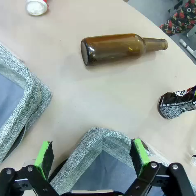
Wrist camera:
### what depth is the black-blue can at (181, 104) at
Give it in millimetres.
240

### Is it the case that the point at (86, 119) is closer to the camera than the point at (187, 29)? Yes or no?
Yes

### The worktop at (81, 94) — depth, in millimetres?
271

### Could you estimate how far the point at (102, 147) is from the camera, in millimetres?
252

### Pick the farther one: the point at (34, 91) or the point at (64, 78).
point at (64, 78)

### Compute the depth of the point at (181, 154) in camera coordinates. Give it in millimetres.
297

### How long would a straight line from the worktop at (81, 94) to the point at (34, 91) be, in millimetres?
120

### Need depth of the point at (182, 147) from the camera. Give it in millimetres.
300

